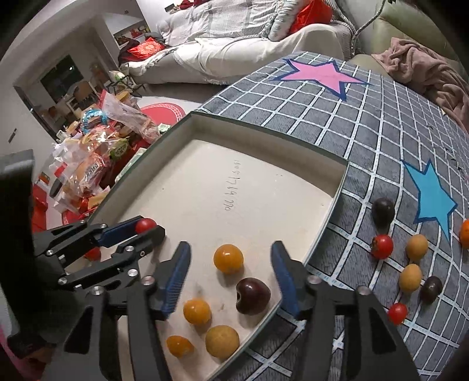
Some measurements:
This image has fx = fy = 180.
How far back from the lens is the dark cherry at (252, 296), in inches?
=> 4.4 in
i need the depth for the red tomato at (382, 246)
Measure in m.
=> 0.107 m
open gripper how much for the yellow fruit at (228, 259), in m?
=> 0.025 m
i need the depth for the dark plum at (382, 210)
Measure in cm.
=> 11.9 cm
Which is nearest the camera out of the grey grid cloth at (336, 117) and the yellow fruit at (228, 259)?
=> The yellow fruit
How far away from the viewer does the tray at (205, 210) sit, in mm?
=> 180 mm
